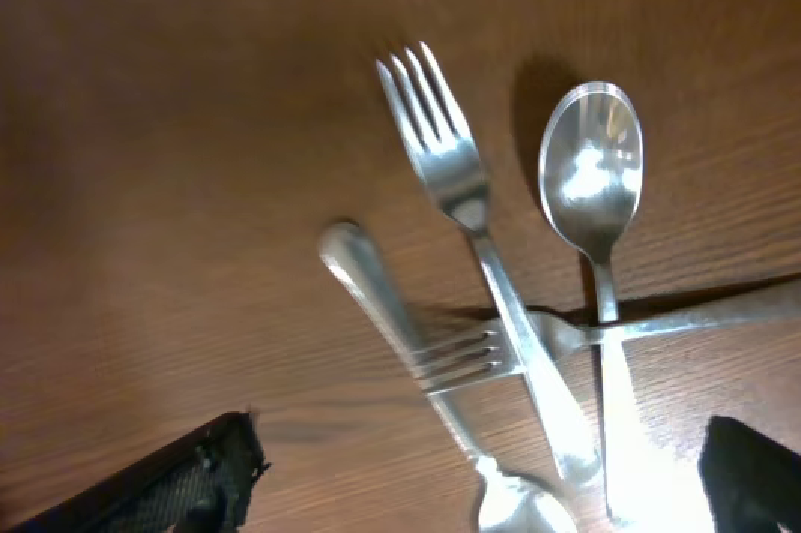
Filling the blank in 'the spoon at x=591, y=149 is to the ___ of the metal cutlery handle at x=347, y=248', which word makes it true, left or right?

right

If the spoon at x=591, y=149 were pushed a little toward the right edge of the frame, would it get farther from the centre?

yes

